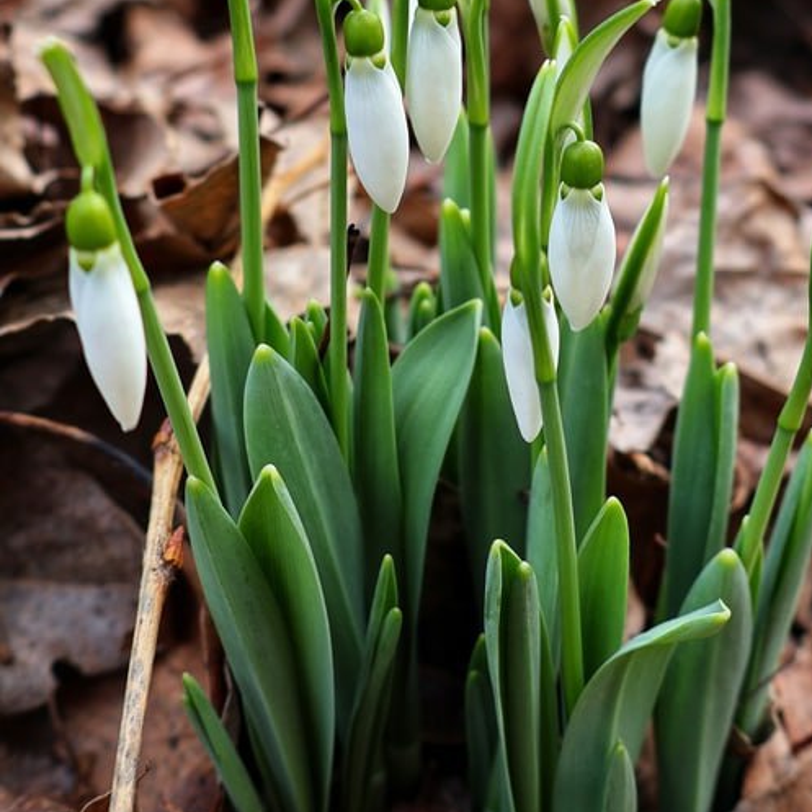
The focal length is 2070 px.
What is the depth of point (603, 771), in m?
0.25
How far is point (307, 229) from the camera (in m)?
0.33
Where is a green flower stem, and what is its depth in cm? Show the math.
Position in the image: (562, 543)
Edges: (536, 363), (572, 709)
Size in pixels = √((572 − 536)² + (709 − 363)²) = 348 px
Actual size ≈ 3.8 cm
Distance = focal length × actual size ÷ size in pixels = 2070 × 3.8 ÷ 348 = 22.6 cm
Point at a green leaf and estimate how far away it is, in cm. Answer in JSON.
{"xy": [257, 667], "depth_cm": 23.4}
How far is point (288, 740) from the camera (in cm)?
24.3
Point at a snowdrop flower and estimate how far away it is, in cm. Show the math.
Position in the image: (107, 307)
Edges: (84, 190), (129, 432)
Size in pixels = √((129 − 84)² + (432 − 190)²) = 246 px
Actual size ≈ 2.3 cm
Distance = focal length × actual size ÷ size in pixels = 2070 × 2.3 ÷ 246 = 19.4 cm
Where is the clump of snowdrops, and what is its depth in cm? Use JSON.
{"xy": [476, 397], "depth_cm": 25.5}
